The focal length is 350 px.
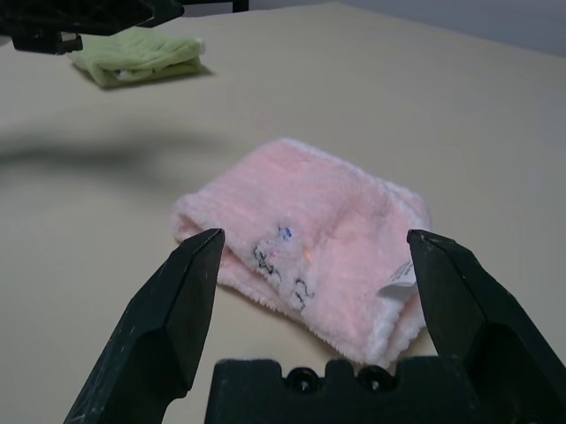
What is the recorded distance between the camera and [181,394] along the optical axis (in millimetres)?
89

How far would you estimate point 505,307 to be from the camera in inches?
3.09

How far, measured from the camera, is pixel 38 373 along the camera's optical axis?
0.548ft

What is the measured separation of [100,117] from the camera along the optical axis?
37.3cm

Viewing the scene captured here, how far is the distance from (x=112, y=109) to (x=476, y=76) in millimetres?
615

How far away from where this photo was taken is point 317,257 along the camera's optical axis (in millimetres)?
222

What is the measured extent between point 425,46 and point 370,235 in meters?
0.736

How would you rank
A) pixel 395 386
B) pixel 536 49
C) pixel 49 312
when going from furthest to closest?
pixel 536 49, pixel 49 312, pixel 395 386

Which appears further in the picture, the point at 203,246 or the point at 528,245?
the point at 528,245

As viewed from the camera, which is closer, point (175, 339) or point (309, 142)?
point (175, 339)

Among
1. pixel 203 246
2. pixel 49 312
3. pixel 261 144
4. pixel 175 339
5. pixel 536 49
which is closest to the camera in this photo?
pixel 175 339

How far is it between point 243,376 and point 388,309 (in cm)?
14.0

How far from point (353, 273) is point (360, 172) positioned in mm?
83

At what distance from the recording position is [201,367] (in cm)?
18.0

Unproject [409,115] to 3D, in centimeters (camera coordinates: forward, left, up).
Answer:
(45.8, -17.4, 13.1)

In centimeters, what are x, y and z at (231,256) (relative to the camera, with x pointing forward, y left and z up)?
(21.9, 3.0, -2.7)

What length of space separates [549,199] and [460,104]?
0.231 meters

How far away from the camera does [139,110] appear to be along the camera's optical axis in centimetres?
39.5

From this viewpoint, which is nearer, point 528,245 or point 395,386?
point 395,386

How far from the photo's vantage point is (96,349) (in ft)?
0.585

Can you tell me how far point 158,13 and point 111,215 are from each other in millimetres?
160

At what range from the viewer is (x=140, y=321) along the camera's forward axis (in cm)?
7.7

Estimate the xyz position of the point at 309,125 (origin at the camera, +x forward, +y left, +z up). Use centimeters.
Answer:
(40.3, -3.7, 10.2)
